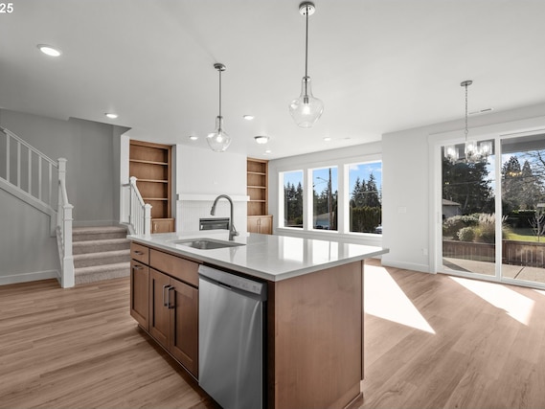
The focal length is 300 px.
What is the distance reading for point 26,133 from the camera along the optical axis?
208 inches

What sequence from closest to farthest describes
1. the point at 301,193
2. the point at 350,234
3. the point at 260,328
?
the point at 260,328, the point at 350,234, the point at 301,193

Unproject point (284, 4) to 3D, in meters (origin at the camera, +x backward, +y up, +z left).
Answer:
(-2.01, 1.35, -0.09)

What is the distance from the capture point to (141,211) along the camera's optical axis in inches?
212

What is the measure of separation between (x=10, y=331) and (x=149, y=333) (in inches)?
55.0

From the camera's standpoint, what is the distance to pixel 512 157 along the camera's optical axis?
4.32 meters

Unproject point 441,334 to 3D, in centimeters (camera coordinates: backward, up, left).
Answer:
(-264, -116, -151)

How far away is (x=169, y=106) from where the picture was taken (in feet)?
13.7

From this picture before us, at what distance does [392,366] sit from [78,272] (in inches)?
169

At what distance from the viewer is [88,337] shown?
2.62m

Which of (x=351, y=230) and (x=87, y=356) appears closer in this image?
(x=87, y=356)

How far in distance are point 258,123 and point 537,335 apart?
4.30 m

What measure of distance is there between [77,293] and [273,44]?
12.6 feet

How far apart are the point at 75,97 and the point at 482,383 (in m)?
4.98

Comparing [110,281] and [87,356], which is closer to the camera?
[87,356]

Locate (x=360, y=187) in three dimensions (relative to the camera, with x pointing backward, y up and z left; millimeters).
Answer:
(-6948, 404, -2072)

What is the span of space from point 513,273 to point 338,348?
412 cm

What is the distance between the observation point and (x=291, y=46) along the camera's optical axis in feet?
8.34

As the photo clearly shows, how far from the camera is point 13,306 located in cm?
338

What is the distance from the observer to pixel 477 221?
4614 millimetres

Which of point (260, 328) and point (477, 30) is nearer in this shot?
point (260, 328)

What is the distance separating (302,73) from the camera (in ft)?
10.1

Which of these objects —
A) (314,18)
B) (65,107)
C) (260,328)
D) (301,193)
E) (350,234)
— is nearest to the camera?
(260,328)
